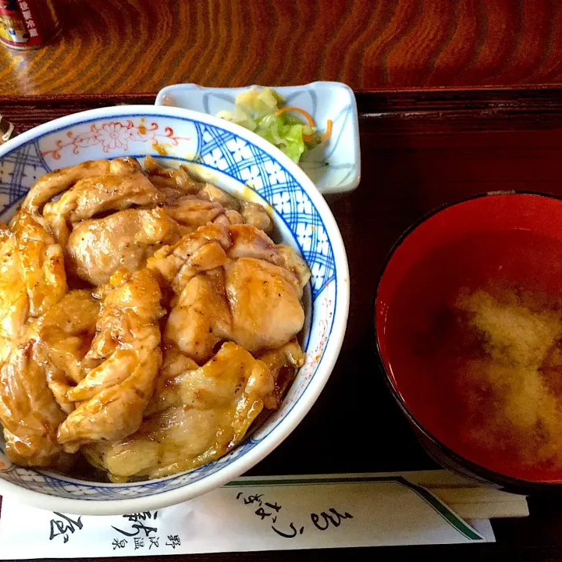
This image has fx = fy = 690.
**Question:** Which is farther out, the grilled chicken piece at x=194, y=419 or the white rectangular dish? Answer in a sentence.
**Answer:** Ranking the grilled chicken piece at x=194, y=419 and the white rectangular dish by depth, the farther comes out as the white rectangular dish.

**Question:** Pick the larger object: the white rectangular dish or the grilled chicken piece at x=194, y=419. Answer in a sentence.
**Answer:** Measured along its longest side, the larger of the white rectangular dish and the grilled chicken piece at x=194, y=419 is the white rectangular dish.

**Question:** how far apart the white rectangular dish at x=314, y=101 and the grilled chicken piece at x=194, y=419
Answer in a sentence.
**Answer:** A straight line from the white rectangular dish at x=314, y=101 to the grilled chicken piece at x=194, y=419 would be 20.1 centimeters long.

